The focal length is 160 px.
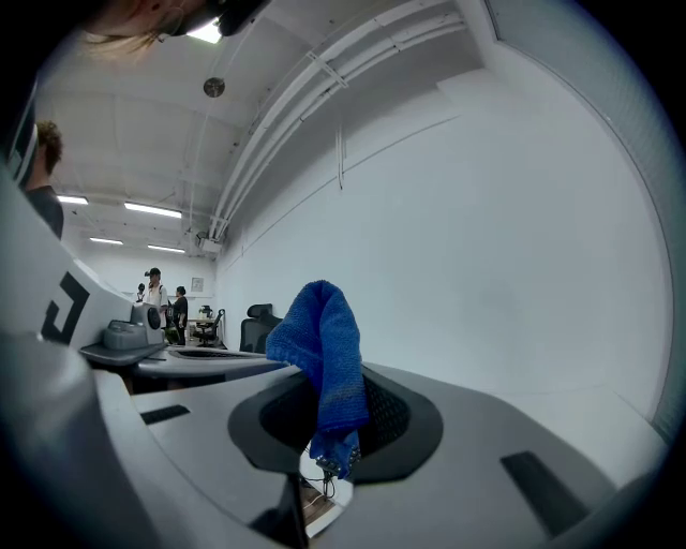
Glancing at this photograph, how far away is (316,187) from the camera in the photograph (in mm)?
1332

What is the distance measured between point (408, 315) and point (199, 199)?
4211 millimetres

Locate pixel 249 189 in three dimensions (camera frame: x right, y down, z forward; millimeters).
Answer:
(-1221, -1239, 1862)

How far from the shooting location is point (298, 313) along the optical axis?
10.3 cm

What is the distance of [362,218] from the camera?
0.981 m

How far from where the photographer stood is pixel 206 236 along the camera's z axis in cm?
321.4

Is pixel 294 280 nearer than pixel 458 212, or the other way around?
pixel 458 212

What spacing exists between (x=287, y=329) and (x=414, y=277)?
75.8 centimetres

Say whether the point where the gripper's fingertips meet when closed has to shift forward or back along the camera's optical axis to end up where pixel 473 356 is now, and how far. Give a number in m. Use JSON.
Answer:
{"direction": "forward", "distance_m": 0.411}

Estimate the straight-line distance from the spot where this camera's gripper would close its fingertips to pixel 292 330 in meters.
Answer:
0.033

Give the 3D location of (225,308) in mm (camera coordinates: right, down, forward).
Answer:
(-2606, 634, 3250)

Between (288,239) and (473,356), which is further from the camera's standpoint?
(288,239)

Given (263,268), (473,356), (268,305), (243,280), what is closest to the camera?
(473,356)

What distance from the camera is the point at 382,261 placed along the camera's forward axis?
0.867 m

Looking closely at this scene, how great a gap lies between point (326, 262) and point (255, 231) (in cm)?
171.5

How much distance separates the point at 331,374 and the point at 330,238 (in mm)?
1130

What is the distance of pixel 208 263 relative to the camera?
4505 mm

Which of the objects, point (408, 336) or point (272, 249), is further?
point (272, 249)

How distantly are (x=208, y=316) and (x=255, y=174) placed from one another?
4.027 metres

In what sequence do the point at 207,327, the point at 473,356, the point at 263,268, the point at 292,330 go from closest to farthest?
the point at 292,330 → the point at 473,356 → the point at 263,268 → the point at 207,327

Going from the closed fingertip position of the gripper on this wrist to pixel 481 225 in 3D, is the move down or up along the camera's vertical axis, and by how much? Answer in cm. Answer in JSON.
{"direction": "up", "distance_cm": 29.1}

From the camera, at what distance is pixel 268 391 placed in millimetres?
62

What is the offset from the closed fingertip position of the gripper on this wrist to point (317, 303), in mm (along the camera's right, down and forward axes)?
(-8, -37, 3)

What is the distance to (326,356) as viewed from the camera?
0.298ft

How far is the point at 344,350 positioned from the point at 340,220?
112.0 centimetres

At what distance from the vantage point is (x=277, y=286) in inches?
63.60

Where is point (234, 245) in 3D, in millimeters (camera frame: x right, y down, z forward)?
(-2251, -763, 3078)
